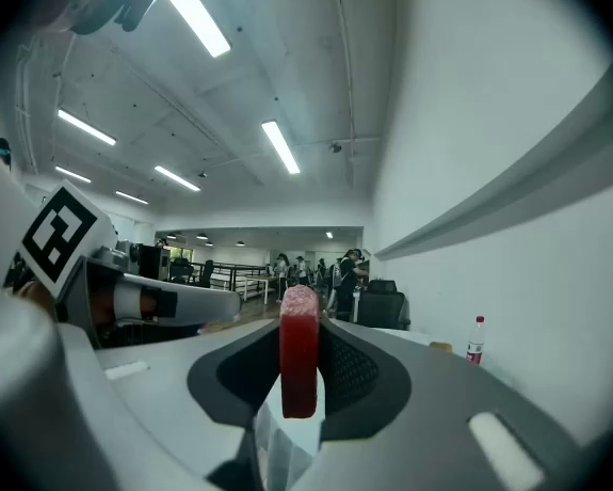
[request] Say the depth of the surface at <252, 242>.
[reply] I'd say 578.9 centimetres.
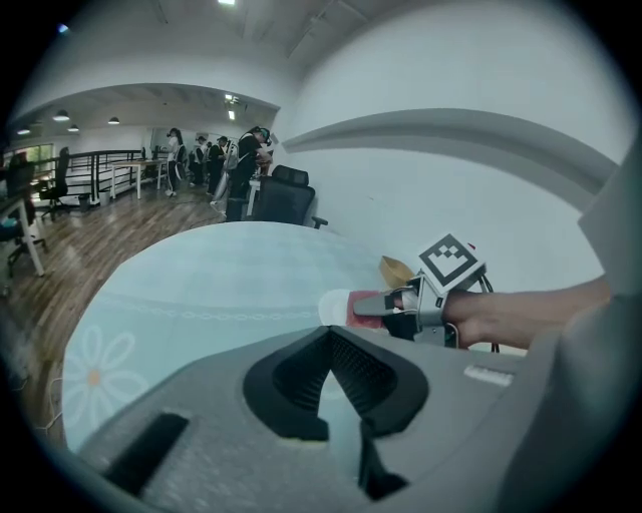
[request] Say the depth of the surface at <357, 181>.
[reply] I'd say 104.8 centimetres.
